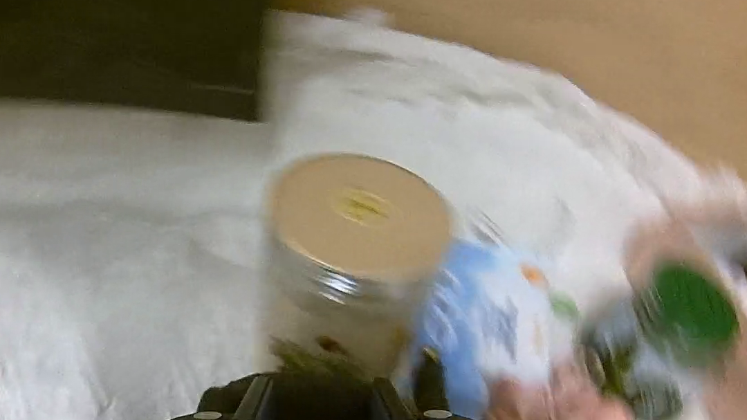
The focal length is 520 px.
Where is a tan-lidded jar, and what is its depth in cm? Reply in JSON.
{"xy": [359, 232], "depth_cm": 17.9}
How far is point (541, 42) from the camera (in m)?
0.326
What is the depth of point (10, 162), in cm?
25.8
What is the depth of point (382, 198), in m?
0.194
